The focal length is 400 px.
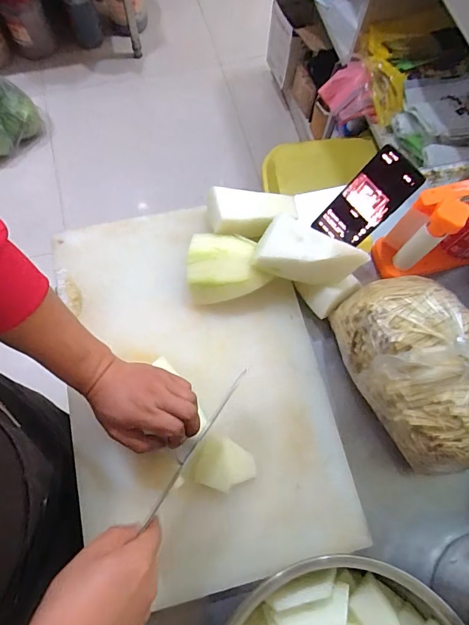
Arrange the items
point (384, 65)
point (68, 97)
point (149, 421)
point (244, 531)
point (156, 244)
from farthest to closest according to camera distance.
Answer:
point (68, 97) → point (384, 65) → point (156, 244) → point (244, 531) → point (149, 421)

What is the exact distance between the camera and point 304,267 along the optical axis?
55.3 centimetres

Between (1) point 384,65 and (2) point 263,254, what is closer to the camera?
(2) point 263,254

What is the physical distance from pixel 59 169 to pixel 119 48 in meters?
0.578

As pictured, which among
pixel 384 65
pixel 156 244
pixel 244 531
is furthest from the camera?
pixel 384 65

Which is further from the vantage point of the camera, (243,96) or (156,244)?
(243,96)

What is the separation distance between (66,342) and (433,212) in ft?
1.544

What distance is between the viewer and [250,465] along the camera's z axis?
0.522m

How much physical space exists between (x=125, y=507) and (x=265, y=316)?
0.309m

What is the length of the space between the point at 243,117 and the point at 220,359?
5.085ft

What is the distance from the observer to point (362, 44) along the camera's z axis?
1066mm

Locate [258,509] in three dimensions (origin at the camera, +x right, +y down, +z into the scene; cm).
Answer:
(3.0, 25.1, 51.0)

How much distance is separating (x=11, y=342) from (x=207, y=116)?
64.19 inches

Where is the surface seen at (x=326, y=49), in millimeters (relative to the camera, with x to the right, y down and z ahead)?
(317, -903, 1372)

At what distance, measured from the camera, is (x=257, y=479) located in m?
0.523

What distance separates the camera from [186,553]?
48.2 cm

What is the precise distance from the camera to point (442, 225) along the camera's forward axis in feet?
1.654

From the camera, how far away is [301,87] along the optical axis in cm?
157.8

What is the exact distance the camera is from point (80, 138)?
5.745 ft

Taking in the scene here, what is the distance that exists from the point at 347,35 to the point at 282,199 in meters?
0.985

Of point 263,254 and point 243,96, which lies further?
point 243,96

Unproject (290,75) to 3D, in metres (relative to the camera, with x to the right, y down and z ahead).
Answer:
(0.223, -0.946, 1.596)

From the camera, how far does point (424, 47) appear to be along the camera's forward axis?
1021 mm
